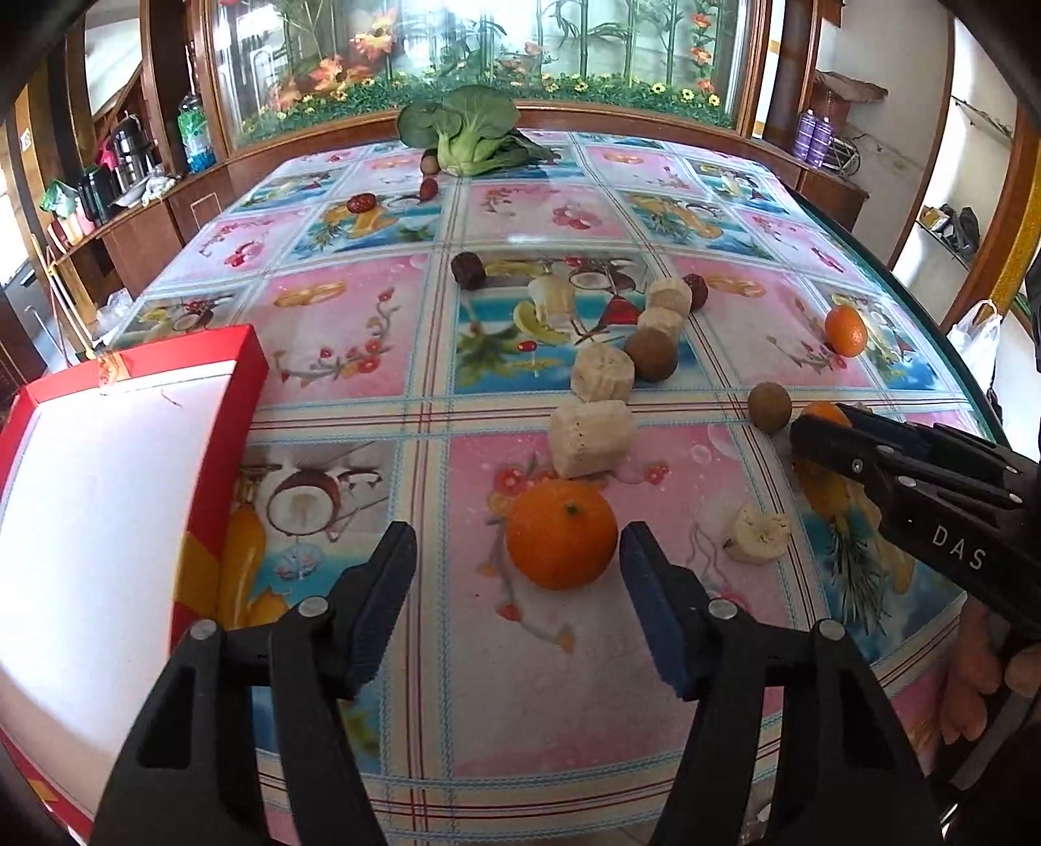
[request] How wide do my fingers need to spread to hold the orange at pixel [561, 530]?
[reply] 32 mm
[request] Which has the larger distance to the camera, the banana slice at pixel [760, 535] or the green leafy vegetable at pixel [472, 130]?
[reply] the green leafy vegetable
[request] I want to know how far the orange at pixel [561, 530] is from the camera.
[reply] 104 mm
